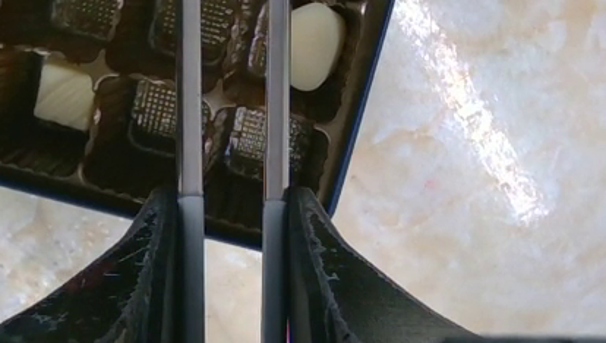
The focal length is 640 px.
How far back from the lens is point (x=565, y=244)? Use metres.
0.289 m

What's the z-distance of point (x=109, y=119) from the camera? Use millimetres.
241 mm

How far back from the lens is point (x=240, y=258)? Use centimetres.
29.0 cm

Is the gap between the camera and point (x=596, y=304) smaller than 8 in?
no

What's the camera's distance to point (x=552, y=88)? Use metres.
0.269 m

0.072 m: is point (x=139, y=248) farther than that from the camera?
yes

